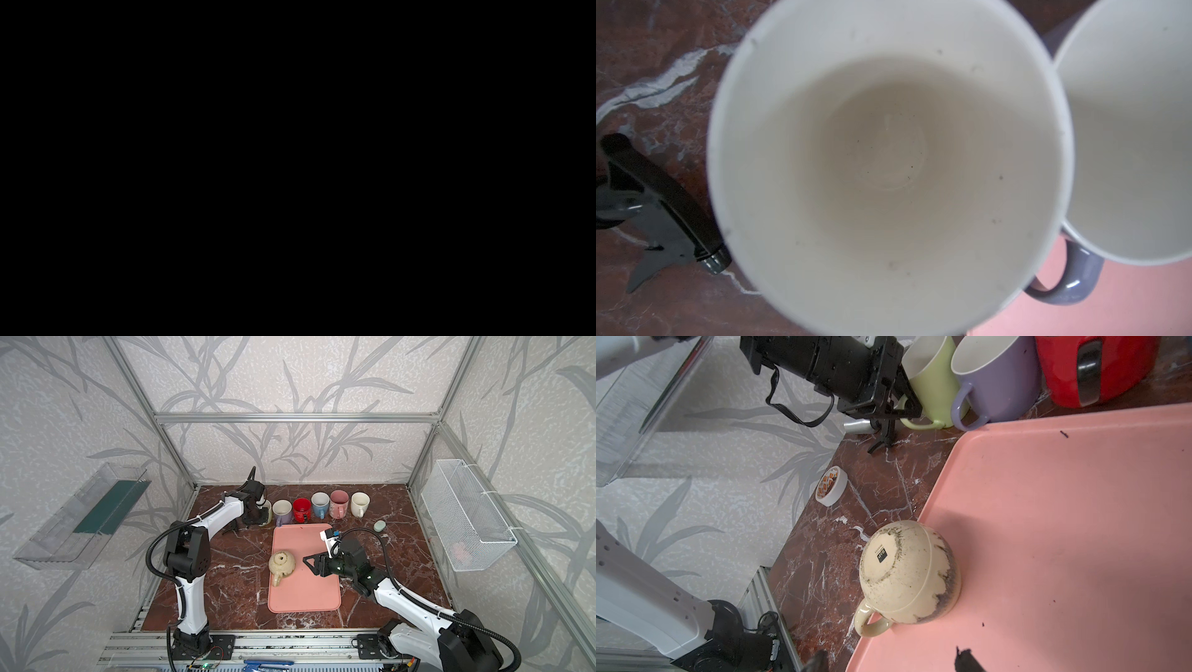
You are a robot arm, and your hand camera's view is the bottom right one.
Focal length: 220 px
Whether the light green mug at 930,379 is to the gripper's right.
Yes

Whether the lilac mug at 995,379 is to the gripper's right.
Yes

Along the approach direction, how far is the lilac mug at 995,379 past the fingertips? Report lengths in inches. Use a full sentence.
Ignoring sideways offset, the lilac mug at 995,379 is ahead of the fingertips along the gripper's axis by 8.9 in.

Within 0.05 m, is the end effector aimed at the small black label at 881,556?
Yes

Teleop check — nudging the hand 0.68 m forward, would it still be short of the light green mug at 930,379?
No

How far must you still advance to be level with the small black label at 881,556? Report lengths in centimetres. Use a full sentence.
The approach-axis offset between the TCP and the small black label at 881,556 is 12.1 cm.

